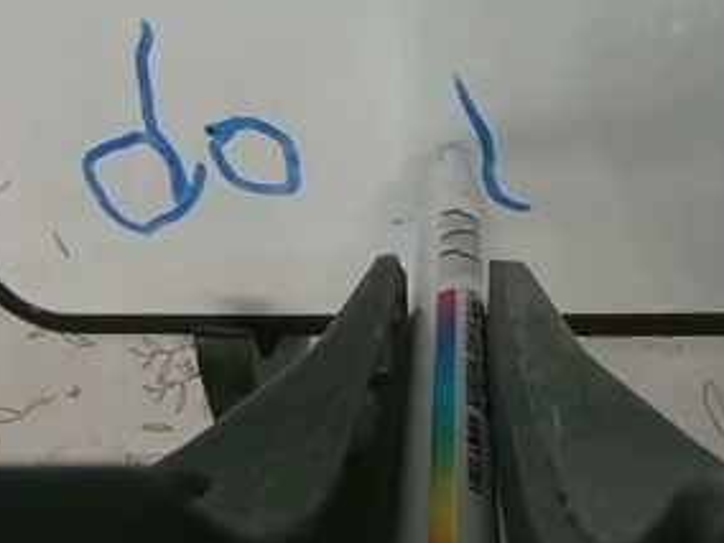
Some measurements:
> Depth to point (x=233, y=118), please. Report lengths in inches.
8.8 inches
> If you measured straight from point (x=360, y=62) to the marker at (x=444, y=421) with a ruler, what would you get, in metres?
0.112 metres
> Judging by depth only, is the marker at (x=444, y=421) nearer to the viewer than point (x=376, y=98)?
yep
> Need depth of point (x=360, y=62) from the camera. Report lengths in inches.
8.2 inches
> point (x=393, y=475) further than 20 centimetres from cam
nope
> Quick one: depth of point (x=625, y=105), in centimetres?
20.1 centimetres
